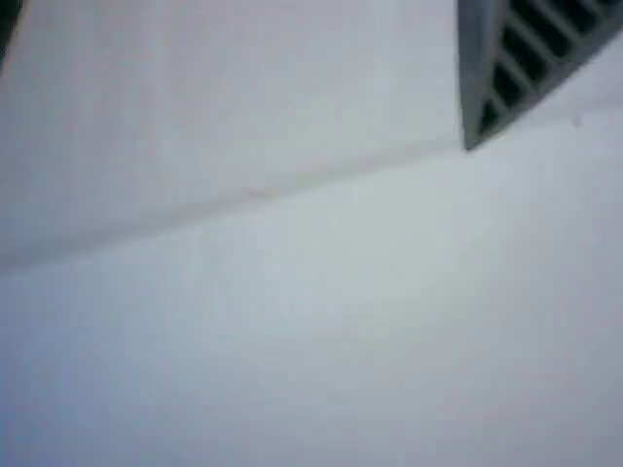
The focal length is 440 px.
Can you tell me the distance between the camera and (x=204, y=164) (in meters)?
0.175

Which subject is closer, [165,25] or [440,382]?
[165,25]

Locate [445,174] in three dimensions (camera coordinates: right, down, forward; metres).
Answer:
(0.060, -0.022, 0.184)

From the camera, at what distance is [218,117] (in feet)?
0.555

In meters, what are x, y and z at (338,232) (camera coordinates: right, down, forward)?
(0.016, 0.002, 0.186)

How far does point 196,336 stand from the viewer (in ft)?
0.631

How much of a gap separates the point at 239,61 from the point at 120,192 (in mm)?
69

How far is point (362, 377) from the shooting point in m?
0.210

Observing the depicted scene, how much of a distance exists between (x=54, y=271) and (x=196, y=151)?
0.251ft

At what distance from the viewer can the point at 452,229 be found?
0.633 feet

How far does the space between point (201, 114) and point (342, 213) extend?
0.223ft

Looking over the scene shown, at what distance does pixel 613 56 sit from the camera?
0.178m

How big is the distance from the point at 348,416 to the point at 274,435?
3.6 cm

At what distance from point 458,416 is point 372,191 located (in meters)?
0.131

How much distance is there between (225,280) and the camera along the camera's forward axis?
7.40 inches

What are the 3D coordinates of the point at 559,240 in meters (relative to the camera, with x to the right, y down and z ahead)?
(0.119, 0.006, 0.205)

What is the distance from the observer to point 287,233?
18.5 cm

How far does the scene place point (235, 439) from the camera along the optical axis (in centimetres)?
20.6

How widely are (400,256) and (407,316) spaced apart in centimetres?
3.1
